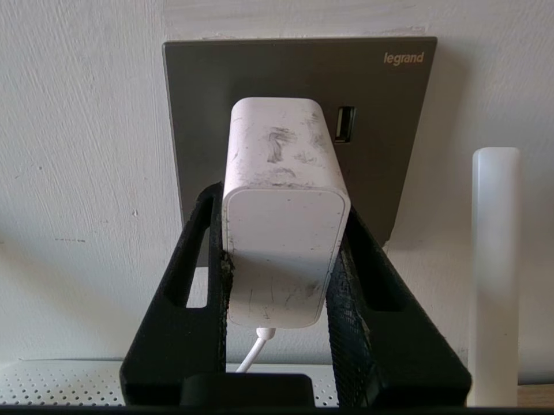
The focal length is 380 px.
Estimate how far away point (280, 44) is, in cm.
11.6
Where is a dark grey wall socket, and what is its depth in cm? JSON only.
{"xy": [363, 75], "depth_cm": 12.1}
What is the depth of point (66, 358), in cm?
19.8
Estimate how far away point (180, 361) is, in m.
0.07
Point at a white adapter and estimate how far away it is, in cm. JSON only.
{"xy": [286, 197], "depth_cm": 8.9}
